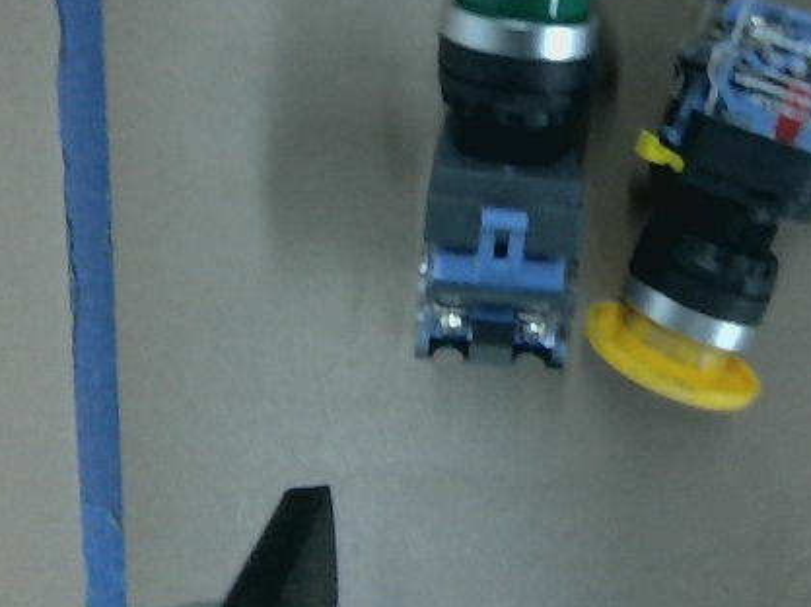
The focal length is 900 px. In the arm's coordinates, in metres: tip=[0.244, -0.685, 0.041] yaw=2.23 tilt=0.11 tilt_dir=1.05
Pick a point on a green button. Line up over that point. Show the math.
Green button: pixel (506, 176)
Spot straight below the gripper: (577, 376)
Error right in the image ≈ -0.016 m
Error up in the image ≈ 0.053 m
Image right, in the arm's axes = (cos(yaw), sin(yaw)) = (cos(2.23), sin(2.23)) = (-0.612, 0.790)
Image up, in the arm's axes = (-sin(yaw), cos(yaw)) = (-0.790, -0.612)
Move = error right × image right + error up × image up = -0.016 × (-0.612, 0.790) + 0.053 × (-0.790, -0.612) = (-0.032, -0.045) m
New position = tip + move = (0.244, -0.685) + (-0.032, -0.045) = (0.212, -0.730) m
Length of the move = √((-0.032)² + (-0.045)²) = 0.055 m
Already lined up (within 0.02 m)? 0.055 ≥ 0.02, so no
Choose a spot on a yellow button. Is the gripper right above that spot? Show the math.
Yellow button: pixel (741, 214)
Spot straight below the gripper: (577, 376)
Error right in the image ≈ 0.035 m
Error up in the image ≈ 0.041 m
Image right, in the arm's axes = (cos(yaw), sin(yaw)) = (cos(2.23), sin(2.23)) = (-0.612, 0.790)
Image up, in the arm's axes = (-sin(yaw), cos(yaw)) = (-0.790, -0.612)
Move = error right × image right + error up × image up = 0.035 × (-0.612, 0.790) + 0.041 × (-0.790, -0.612) = (-0.054, 0.003) m
New position = tip + move = (0.244, -0.685) + (-0.054, 0.003) = (0.190, -0.682) m
Length of the move = √((-0.054)² + 0.003²) = 0.054 m
Lined up (within 0.02 m)? 0.054 ≥ 0.02, so no
